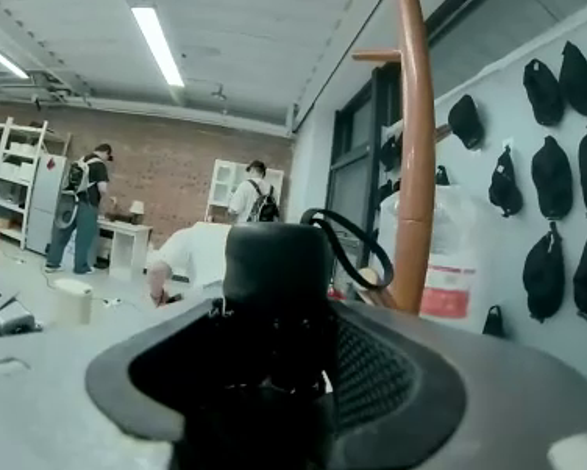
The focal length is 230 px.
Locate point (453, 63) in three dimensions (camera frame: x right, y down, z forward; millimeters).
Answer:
(958, -925, 1000)

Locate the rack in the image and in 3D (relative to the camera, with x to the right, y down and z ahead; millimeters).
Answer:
(412, 145), at (110, -76, 193)

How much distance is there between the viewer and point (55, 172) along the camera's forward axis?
7.714 ft

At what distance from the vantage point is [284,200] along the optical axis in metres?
3.446

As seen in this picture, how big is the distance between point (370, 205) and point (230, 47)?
6.716 ft

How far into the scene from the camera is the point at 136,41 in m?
1.647

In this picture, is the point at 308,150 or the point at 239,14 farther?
the point at 308,150

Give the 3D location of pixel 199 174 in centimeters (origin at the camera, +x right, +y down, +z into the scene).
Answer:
(-141.9, -88.2, 327.9)

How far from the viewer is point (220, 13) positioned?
1.376 m

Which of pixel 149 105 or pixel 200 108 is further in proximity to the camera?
pixel 200 108

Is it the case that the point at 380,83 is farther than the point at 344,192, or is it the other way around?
the point at 344,192

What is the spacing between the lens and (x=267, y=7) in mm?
1314

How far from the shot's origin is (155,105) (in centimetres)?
278.5

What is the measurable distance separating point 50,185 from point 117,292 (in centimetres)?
197.1

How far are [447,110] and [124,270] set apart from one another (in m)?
3.765

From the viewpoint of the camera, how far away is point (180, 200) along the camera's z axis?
10.692 ft

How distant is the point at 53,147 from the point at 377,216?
16.170 feet

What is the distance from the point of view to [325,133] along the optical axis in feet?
8.470

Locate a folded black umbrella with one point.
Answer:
(277, 263)
